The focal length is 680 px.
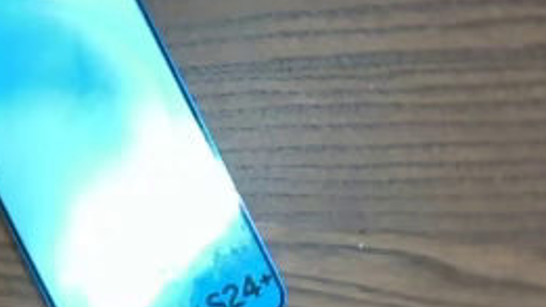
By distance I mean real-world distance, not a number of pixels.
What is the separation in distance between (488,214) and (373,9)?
8.7 cm

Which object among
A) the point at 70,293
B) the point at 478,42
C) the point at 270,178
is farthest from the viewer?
the point at 478,42

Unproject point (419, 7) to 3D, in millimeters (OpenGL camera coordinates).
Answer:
(52, 53, -276)

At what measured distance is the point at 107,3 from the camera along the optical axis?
23.0 cm

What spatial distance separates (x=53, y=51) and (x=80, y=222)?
0.06 meters

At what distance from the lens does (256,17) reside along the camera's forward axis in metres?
0.26

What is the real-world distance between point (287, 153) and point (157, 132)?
4.9cm

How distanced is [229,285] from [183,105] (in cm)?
6.3

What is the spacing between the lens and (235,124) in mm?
248

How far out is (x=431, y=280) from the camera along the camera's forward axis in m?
0.27

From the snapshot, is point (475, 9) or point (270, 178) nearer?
point (270, 178)

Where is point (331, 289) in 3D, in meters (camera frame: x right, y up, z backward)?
(0.020, -0.049, -0.252)

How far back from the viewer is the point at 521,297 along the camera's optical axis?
0.28m

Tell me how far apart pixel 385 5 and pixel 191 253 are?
118 millimetres

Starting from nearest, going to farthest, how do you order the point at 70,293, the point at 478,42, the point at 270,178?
the point at 70,293 → the point at 270,178 → the point at 478,42

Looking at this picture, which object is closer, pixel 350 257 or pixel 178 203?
pixel 178 203

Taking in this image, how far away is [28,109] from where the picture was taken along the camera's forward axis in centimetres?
21.8

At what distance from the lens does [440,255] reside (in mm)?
267

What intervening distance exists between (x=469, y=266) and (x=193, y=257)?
10.7 cm

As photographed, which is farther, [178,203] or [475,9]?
[475,9]

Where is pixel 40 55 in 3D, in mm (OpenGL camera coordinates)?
(-77, 33, -221)

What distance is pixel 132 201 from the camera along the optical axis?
0.23 m

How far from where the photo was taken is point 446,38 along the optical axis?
0.28m
